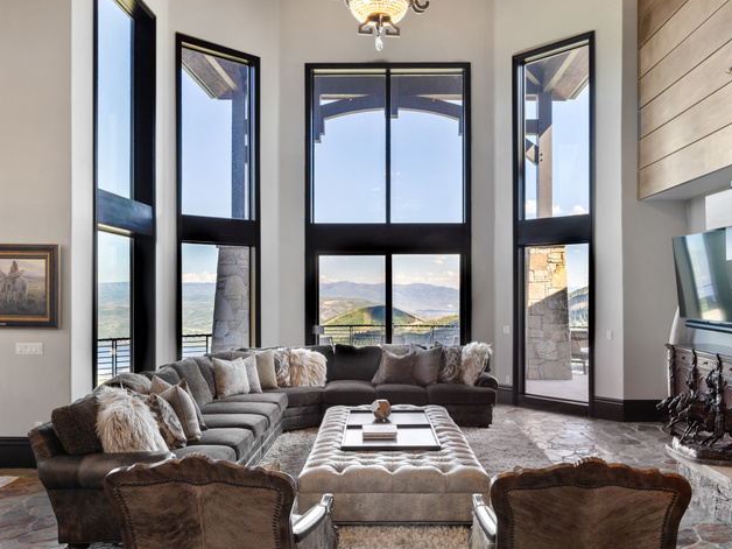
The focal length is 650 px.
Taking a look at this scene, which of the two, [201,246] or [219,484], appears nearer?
[219,484]

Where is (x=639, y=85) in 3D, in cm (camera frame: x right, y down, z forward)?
(322, -222, 739)

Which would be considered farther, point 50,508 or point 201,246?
point 201,246

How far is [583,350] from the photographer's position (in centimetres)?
789

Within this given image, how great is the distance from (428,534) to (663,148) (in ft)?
15.9

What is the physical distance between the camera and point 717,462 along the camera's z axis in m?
4.24

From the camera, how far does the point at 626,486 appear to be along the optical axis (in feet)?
6.88

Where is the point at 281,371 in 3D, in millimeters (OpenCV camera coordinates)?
(-936, 1072, 7349)

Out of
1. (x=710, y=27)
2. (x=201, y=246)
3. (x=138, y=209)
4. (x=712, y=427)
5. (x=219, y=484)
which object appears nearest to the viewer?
(x=219, y=484)

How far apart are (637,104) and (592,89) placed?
23.5 inches

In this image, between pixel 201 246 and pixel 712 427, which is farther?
pixel 201 246

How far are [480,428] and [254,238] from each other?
3.93 meters

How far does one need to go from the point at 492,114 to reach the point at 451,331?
121 inches

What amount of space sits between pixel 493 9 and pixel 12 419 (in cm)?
751

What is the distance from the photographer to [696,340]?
6612mm

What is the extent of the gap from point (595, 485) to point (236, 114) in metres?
7.69

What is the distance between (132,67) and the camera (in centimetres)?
742

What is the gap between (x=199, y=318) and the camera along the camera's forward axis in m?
8.39

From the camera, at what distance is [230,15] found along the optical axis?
28.1 feet

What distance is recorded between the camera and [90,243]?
5.98 metres

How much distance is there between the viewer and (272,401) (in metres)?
6.45

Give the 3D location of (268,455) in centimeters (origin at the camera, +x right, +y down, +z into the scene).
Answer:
(-86, 161, 594)

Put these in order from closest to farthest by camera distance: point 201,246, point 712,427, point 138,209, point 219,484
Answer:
point 219,484
point 712,427
point 138,209
point 201,246
